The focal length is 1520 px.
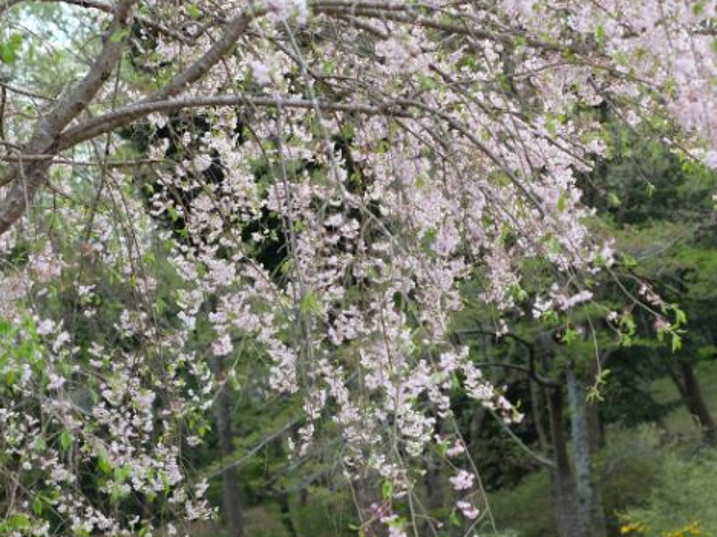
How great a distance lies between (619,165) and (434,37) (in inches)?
451

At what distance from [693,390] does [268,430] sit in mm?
10619

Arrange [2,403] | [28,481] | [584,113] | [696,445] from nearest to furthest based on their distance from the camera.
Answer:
1. [584,113]
2. [2,403]
3. [28,481]
4. [696,445]

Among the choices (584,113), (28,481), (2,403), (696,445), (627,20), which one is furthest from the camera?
(696,445)

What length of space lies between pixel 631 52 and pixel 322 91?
2386 mm

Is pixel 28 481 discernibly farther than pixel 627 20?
Yes

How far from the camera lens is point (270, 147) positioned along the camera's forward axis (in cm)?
765

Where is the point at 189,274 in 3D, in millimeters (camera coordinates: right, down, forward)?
(-859, 30, 7771)

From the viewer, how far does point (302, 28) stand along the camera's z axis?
5.77 metres

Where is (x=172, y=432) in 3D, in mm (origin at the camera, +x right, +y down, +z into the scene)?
(-843, 743, 6961)

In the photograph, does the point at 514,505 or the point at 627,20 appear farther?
the point at 514,505

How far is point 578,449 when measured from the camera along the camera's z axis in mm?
21244

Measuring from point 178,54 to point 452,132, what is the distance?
185 cm

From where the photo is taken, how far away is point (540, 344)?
778 inches

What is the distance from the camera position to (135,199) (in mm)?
8240

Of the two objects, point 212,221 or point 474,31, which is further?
point 212,221

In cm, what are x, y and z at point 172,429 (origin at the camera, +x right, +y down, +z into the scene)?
(-83, 72, 684)

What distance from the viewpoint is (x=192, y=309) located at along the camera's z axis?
7637mm

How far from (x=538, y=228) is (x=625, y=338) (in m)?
0.60

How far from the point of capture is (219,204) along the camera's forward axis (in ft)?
24.9

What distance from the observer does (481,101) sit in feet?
17.8

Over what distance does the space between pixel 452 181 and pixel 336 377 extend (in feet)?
4.88

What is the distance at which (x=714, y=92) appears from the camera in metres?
4.81
